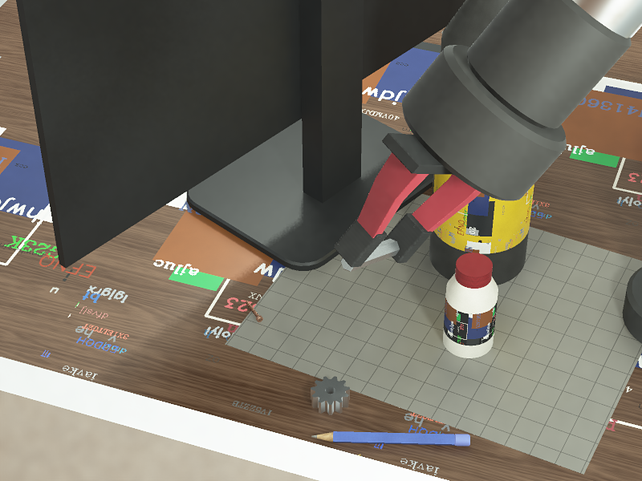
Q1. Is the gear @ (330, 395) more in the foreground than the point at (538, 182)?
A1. yes

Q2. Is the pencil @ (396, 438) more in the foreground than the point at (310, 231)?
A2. yes

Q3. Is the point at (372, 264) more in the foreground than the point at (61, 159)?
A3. no

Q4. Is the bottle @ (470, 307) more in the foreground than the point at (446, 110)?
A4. no

